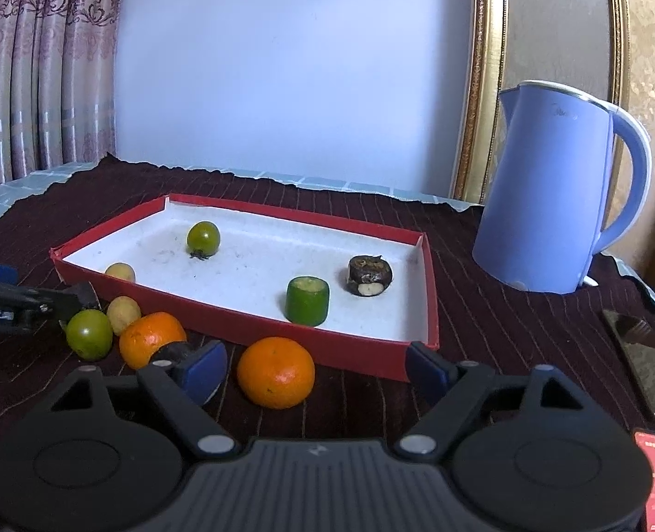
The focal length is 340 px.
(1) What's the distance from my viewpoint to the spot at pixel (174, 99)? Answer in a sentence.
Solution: Seen from the camera, the spot at pixel (174, 99) lies at a depth of 96.2 centimetres.
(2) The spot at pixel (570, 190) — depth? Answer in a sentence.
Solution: The spot at pixel (570, 190) sits 28.6 centimetres from the camera.
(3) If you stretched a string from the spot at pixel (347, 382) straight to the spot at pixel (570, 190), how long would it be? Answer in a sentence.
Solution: The segment joining the spot at pixel (347, 382) and the spot at pixel (570, 190) has a length of 29.4 centimetres.
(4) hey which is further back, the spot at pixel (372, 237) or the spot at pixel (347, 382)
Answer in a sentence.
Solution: When the spot at pixel (372, 237) and the spot at pixel (347, 382) are compared by camera distance, the farther is the spot at pixel (372, 237).
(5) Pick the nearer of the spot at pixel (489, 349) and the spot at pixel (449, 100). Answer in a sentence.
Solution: The nearer to the camera, of the spot at pixel (489, 349) and the spot at pixel (449, 100), is the spot at pixel (489, 349).
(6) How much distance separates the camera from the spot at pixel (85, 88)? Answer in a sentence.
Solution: The camera depth at the spot at pixel (85, 88) is 91.3 centimetres.
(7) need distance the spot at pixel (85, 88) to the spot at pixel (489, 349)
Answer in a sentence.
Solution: The straight-line distance between the spot at pixel (85, 88) and the spot at pixel (489, 349) is 141.9 centimetres.
